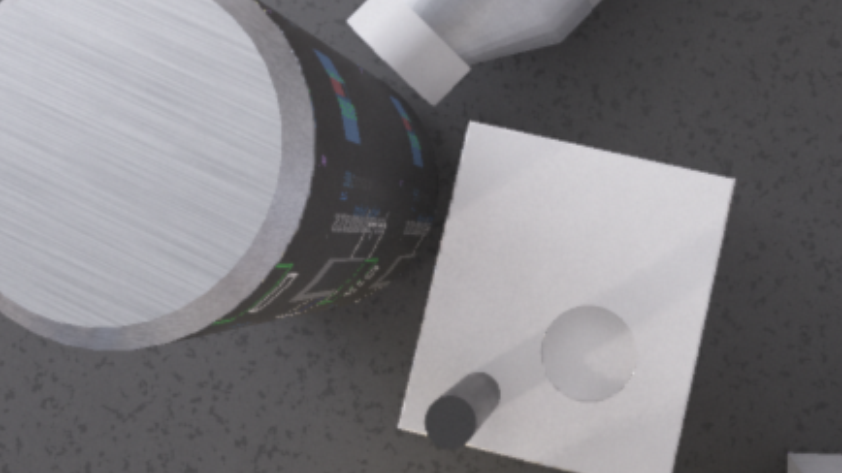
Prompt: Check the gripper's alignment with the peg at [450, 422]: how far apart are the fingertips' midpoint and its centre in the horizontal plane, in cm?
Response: 2.0

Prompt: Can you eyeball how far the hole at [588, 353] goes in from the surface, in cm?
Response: 0.4

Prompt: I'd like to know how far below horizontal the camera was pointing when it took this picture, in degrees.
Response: 79

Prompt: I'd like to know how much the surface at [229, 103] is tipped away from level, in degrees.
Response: 0

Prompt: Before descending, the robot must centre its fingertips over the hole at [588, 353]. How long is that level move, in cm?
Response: 1.4

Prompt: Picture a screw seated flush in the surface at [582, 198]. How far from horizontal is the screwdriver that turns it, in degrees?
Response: 90

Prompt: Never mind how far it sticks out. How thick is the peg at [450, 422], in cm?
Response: 0.9

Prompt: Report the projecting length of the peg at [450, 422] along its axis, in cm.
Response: 3.5

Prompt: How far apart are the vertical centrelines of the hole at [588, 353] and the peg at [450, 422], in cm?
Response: 2.4

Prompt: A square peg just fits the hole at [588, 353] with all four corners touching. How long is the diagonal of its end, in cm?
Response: 2.0

